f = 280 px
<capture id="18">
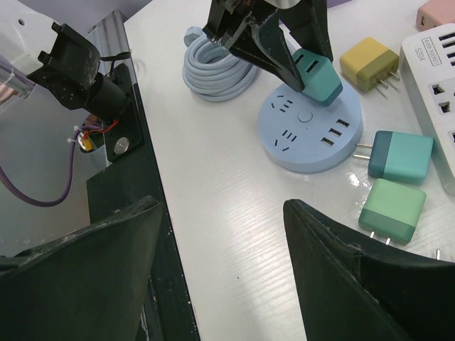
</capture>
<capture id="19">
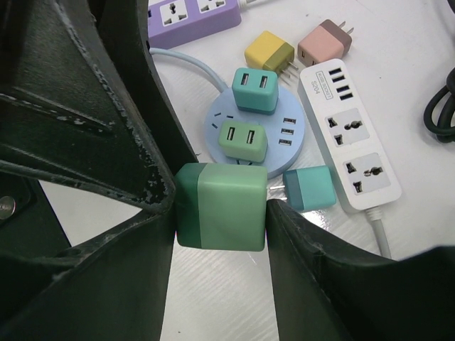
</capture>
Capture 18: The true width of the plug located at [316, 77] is 3.0cm.
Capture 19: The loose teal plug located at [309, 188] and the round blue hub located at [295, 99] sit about 9.4cm from each other.
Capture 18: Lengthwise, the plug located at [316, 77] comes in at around 5.0cm.
